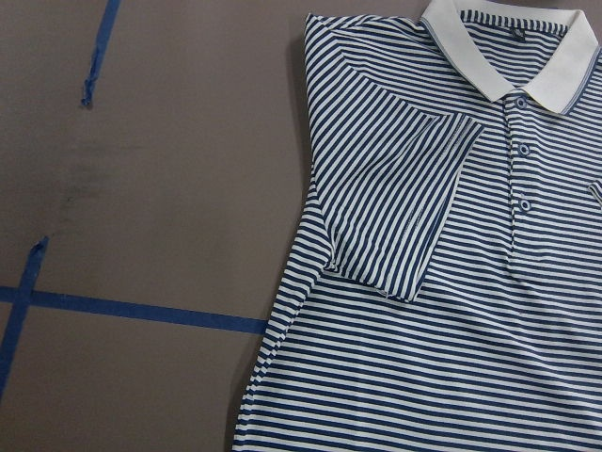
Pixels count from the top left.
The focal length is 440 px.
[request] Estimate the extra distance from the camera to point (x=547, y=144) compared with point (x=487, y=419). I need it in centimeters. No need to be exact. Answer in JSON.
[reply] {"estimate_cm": 9}
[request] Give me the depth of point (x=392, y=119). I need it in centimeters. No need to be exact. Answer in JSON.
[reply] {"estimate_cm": 38}
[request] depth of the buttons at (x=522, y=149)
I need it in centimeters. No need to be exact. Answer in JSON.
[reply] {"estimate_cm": 38}
